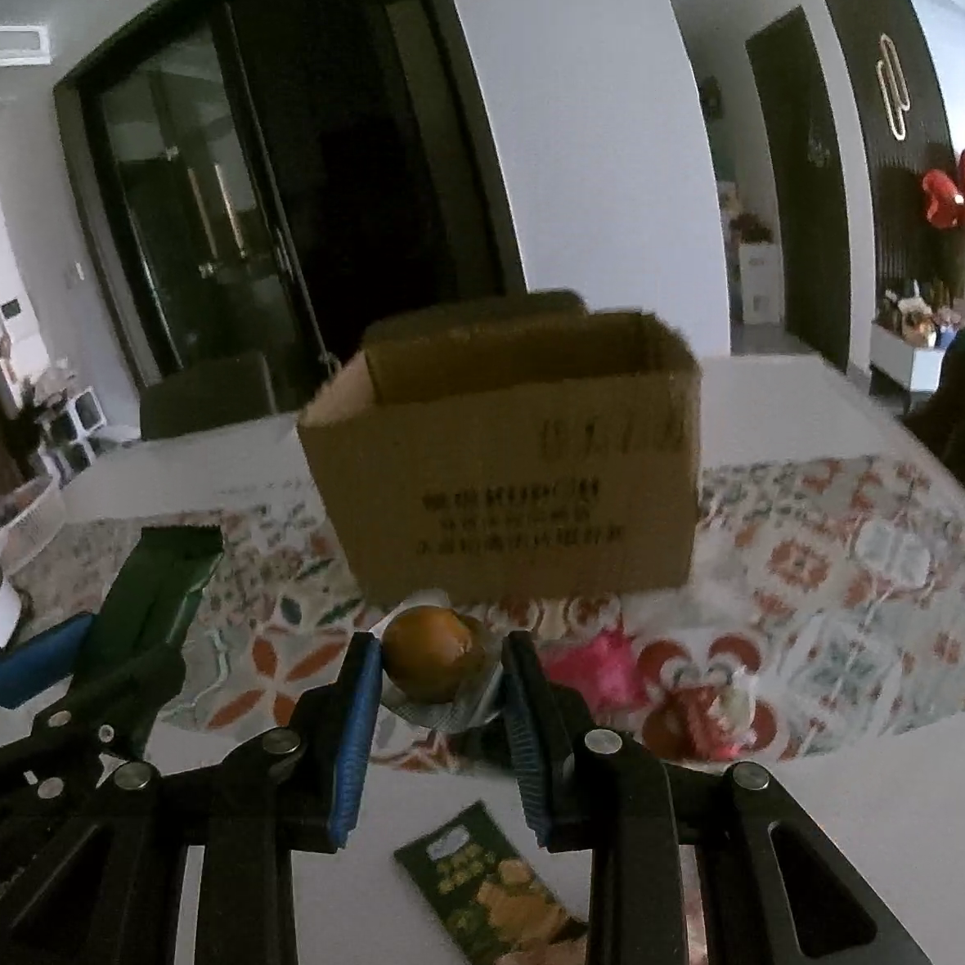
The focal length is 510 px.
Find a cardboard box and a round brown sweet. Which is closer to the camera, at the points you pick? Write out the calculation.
Cardboard box: at (525, 458), depth ~ 26.9 cm
Round brown sweet: at (434, 653), depth ~ 11.6 cm
Depths: 11.6 < 26.9
Answer: round brown sweet
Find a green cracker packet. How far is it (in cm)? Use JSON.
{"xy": [484, 893], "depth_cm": 17.2}
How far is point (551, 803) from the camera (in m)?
0.07
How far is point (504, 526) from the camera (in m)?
0.30
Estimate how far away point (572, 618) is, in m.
0.31
